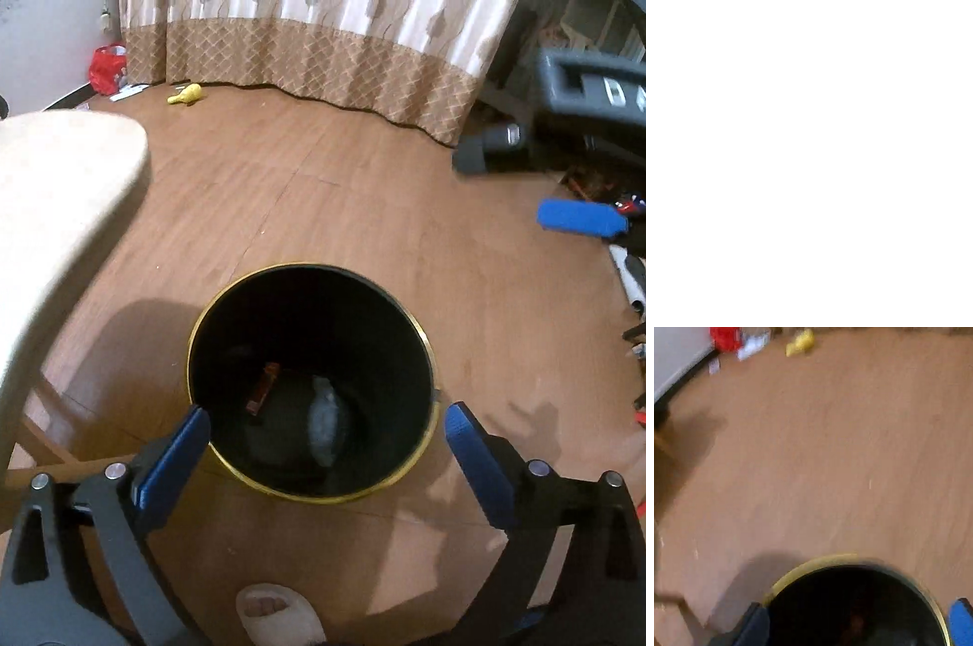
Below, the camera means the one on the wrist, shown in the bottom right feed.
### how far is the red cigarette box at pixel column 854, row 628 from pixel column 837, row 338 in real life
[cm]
I'd say 137.2 cm.

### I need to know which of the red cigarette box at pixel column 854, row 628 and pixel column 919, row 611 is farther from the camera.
The red cigarette box at pixel column 854, row 628, I'd say.

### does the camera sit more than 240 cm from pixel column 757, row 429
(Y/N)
N.

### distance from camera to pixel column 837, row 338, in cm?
135.6 cm, roughly.

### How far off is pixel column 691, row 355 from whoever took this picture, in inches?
68.6 in.

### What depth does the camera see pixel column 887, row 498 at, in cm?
Close to 66.7 cm.

